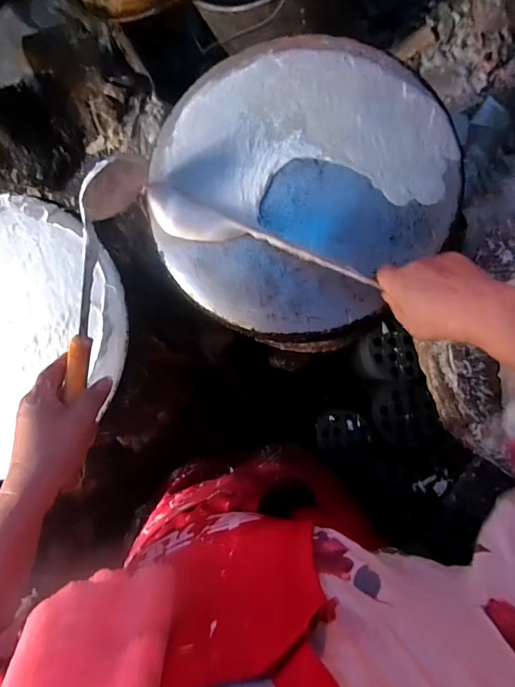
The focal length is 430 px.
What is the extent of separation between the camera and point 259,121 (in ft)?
1.743

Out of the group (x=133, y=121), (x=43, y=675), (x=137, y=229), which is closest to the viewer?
(x=43, y=675)

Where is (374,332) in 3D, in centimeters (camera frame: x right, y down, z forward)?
(18.7, -1.8, 67.6)

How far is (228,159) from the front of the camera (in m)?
0.530

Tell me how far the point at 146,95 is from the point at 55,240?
38.5cm

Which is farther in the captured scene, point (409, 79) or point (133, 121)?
point (133, 121)

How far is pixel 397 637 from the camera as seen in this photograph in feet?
0.757

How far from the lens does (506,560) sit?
0.280 m

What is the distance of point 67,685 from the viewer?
19.4cm

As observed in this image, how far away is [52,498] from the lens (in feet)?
1.218

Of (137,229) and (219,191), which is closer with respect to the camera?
(219,191)

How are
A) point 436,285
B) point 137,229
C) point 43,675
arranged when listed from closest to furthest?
point 43,675
point 436,285
point 137,229

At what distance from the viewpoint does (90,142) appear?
0.806m

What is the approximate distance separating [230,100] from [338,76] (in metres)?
0.136

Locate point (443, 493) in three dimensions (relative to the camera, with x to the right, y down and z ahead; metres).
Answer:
(0.283, 0.227, 0.638)

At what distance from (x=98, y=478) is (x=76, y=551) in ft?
0.508

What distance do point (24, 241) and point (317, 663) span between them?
23.28 inches

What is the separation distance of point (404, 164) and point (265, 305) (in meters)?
0.230

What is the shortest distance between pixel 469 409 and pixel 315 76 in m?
0.458

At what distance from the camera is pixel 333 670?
0.209 m

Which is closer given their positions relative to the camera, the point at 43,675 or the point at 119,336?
the point at 43,675

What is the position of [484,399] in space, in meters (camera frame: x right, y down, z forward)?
(0.293, 0.072, 0.541)

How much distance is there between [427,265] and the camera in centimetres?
40.1
